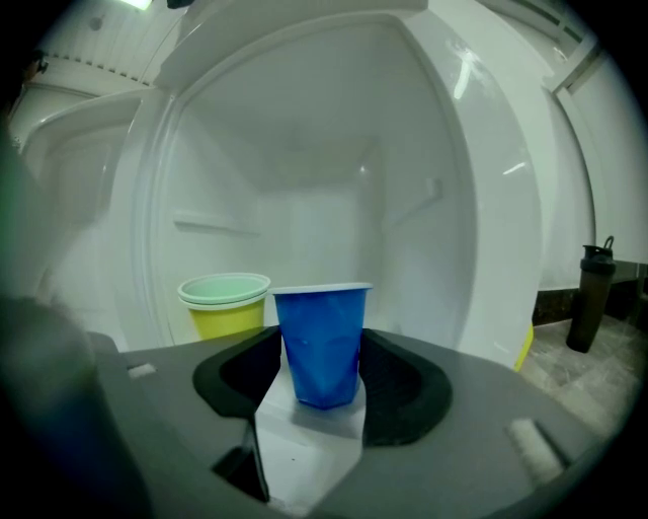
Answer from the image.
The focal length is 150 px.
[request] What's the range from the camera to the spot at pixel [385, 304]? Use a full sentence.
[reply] By my estimate, the spot at pixel [385, 304] is 179 millimetres from the camera.
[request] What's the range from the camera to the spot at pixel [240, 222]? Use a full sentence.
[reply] By my estimate, the spot at pixel [240, 222] is 219 millimetres from the camera.
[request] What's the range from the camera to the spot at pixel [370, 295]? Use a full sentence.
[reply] By my estimate, the spot at pixel [370, 295] is 192 millimetres from the camera.
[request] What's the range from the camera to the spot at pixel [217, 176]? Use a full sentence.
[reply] By my estimate, the spot at pixel [217, 176] is 172 millimetres from the camera.
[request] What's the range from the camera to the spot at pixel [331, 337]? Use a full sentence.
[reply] By my estimate, the spot at pixel [331, 337] is 71 millimetres from the camera.
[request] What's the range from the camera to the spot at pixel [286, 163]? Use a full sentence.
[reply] By my estimate, the spot at pixel [286, 163] is 227 millimetres from the camera.
